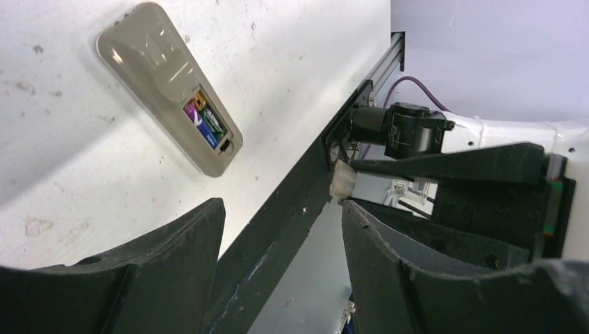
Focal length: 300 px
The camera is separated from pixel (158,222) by 23.4 cm.
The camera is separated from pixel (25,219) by 16.1 cm.
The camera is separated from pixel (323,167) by 46.8 cm.
